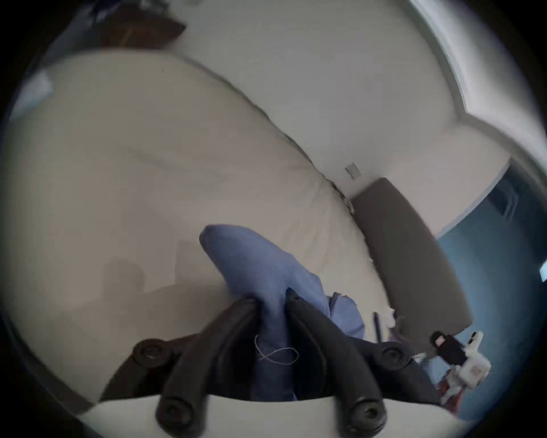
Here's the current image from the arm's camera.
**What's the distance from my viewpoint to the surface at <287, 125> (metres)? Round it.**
1.17

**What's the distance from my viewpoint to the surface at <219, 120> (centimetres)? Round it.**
47

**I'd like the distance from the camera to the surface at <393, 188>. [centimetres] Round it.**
120

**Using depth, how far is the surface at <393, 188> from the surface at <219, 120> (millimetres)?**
1479

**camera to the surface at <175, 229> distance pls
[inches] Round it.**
8

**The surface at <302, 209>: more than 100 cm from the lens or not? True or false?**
False.

